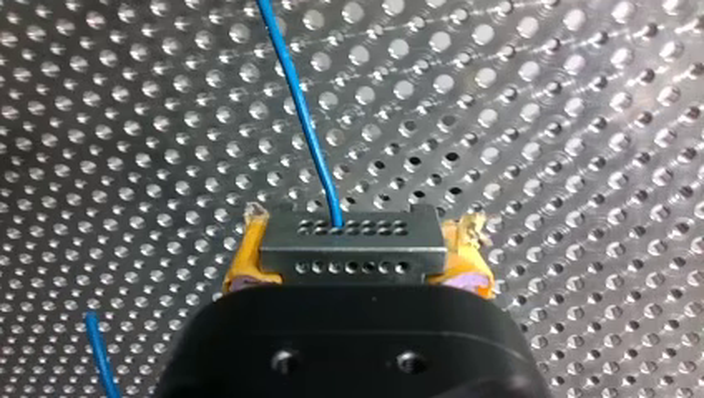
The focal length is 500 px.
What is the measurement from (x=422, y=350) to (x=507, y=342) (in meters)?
0.014

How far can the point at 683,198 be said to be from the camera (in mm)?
248

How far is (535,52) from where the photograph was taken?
0.768ft

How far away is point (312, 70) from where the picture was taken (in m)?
0.258

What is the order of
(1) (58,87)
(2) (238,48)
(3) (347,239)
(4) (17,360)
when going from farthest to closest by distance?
(4) (17,360) → (1) (58,87) → (2) (238,48) → (3) (347,239)

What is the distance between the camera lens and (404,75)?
0.822ft

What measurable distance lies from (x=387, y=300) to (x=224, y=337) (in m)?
0.027

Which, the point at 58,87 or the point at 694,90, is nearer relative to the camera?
the point at 694,90

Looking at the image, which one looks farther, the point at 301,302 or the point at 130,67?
the point at 130,67

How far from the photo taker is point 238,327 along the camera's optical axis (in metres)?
0.079

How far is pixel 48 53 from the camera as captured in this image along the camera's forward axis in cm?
28.5

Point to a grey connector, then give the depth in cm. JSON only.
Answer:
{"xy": [349, 244], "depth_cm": 11.6}

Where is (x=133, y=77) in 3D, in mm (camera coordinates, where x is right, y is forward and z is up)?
(-123, 283, 73)

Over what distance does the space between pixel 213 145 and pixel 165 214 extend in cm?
6.4

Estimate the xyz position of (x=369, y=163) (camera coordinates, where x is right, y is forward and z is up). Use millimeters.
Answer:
(11, 273, 23)

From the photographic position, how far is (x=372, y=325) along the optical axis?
79 mm

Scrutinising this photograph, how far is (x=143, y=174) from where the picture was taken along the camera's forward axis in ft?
1.002

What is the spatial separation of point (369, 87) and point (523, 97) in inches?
3.01

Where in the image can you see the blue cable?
(303, 125)
